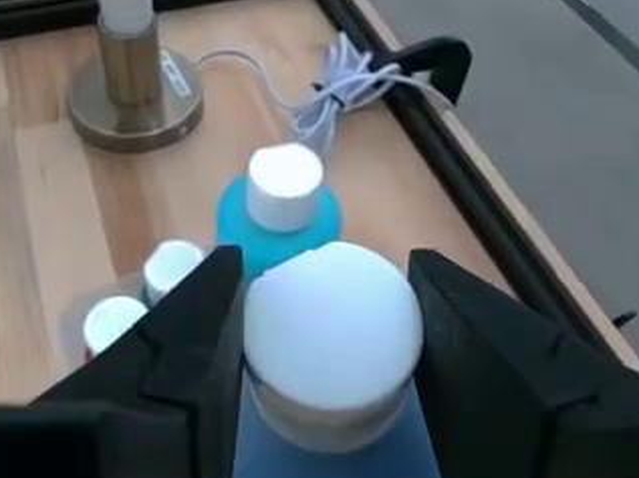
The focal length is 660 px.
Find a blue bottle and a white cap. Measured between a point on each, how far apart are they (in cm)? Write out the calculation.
Blue bottle: pixel (277, 208), depth: about 23.9 cm
White cap: pixel (287, 168), depth: about 24.3 cm
Offset across the image: about 1.5 cm
Depth offset = 24.3 - 23.9 = 0.4 cm
Total distance = sqrt(offset across the image^2 + depth offset^2) = sqrt(1.5^2 + 0.4^2) = 1.6 cm
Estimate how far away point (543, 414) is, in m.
0.06
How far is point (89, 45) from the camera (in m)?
0.53
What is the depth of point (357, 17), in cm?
55.5
